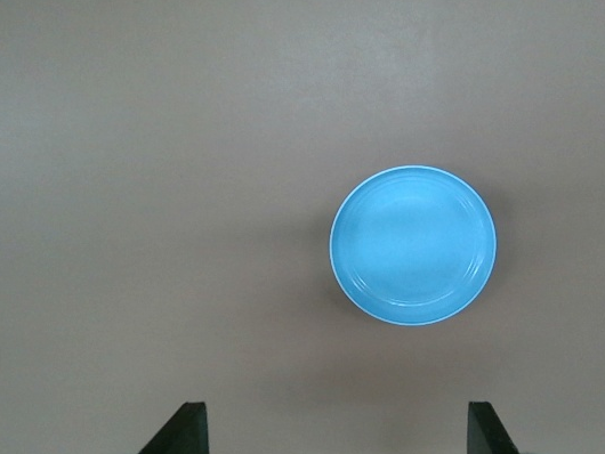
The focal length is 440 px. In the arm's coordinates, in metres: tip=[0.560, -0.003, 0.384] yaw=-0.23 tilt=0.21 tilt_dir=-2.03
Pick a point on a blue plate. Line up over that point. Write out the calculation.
Blue plate: at (412, 236)
Where the gripper would land: (372, 205)
Offset right in the picture ≈ 0.048 m
Offset up in the picture ≈ -0.039 m
Picture right, in the arm's axes = (cos(yaw), sin(yaw)) = (cos(-0.23), sin(-0.23)) = (0.974, -0.228)
Picture up, in the arm's axes = (-sin(yaw), cos(yaw)) = (0.228, 0.974)
Move = offset right × picture right + offset up × picture up = 0.048 × (0.974, -0.228) + (-0.039) × (0.228, 0.974) = (0.038, -0.049) m
Target = tip + move = (0.560, -0.003) + (0.038, -0.049) = (0.598, -0.052) m
Distance to move = √(0.038² + (-0.049)²) = 0.062 m
Lined up to begin with (within 0.02 m)? 0.062 ≥ 0.02, so no
